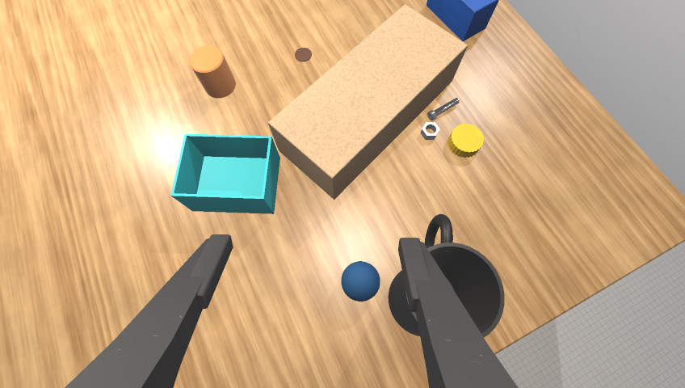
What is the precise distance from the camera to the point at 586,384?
3.148ft

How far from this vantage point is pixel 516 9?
30.69 inches

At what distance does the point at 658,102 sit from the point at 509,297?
0.518m

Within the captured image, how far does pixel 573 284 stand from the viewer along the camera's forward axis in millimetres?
366

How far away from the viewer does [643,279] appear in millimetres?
1057

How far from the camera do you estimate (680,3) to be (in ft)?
1.680

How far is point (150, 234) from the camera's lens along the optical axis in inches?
15.30

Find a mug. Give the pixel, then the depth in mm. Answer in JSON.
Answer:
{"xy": [462, 276], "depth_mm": 324}

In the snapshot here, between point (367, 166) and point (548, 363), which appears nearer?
point (367, 166)

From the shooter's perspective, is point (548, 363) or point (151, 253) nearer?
point (151, 253)

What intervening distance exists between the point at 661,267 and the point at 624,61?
81.2 cm

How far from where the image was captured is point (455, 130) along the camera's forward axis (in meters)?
0.415

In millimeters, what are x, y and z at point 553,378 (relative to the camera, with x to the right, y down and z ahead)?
(595, 520, 965)

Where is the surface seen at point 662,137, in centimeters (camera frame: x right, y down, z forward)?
(57.6, -10.1, 61.5)

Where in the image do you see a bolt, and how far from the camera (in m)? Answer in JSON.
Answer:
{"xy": [442, 109], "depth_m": 0.432}

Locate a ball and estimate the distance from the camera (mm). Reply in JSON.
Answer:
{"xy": [360, 281], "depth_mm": 330}

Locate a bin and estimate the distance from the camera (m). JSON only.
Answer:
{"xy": [227, 174], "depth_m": 0.410}

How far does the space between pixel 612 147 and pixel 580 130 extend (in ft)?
0.136

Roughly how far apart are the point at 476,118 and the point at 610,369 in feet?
3.258

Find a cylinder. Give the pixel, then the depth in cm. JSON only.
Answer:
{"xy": [212, 71], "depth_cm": 40.5}

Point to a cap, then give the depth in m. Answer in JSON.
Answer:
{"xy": [465, 140], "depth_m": 0.410}

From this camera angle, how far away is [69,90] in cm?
45.8

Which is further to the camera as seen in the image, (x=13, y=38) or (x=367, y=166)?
(x=13, y=38)
